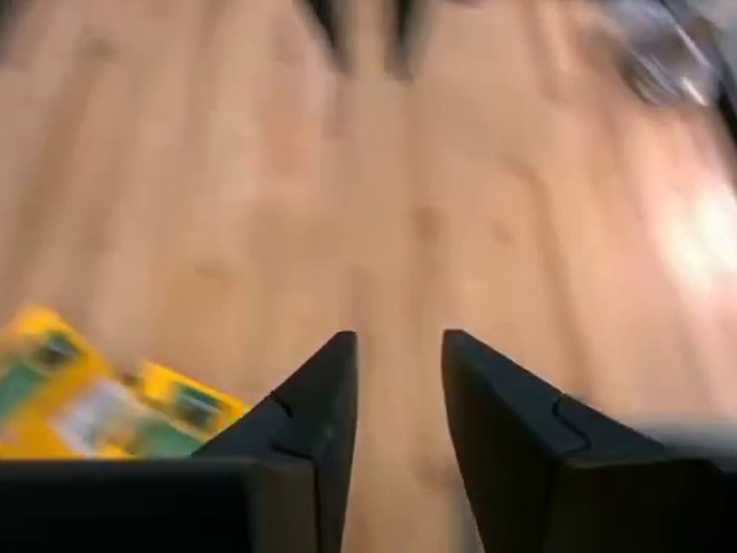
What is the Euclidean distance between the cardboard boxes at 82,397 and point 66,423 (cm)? 1.7 cm
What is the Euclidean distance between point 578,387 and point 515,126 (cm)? 25.7 cm
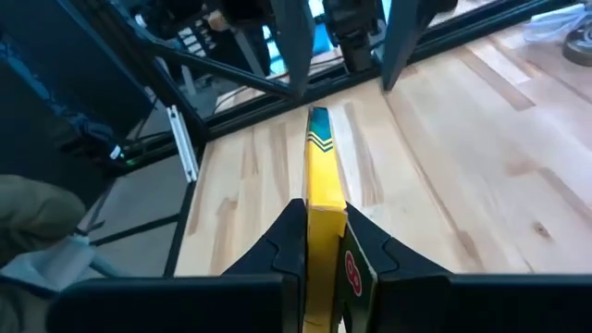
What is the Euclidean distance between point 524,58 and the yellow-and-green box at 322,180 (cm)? 52.0 cm
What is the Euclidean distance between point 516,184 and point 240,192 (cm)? 37.8 cm
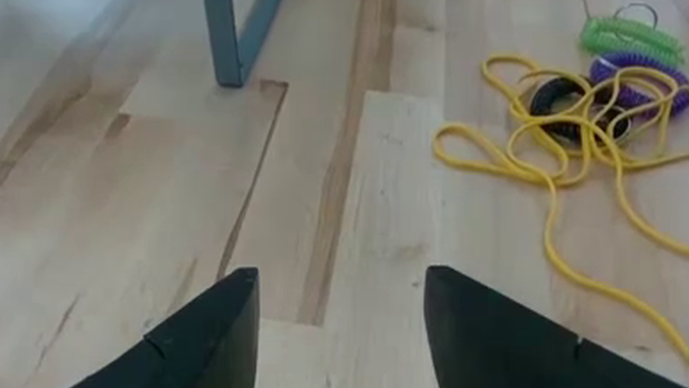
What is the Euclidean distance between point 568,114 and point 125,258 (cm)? 22.9 cm
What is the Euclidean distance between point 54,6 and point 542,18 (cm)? 33.6 cm
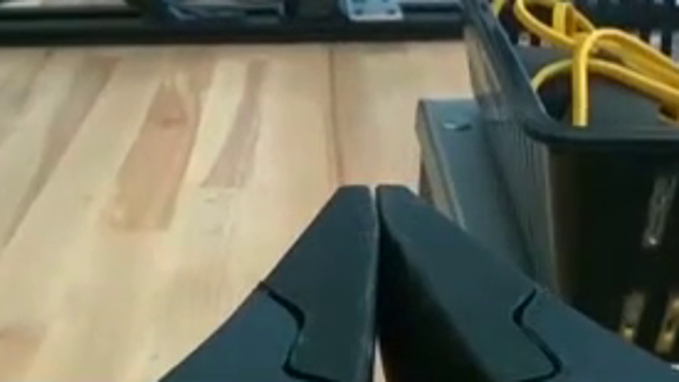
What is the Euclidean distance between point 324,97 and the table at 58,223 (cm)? 24.1 cm
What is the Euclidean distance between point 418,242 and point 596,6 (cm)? 19.8 cm
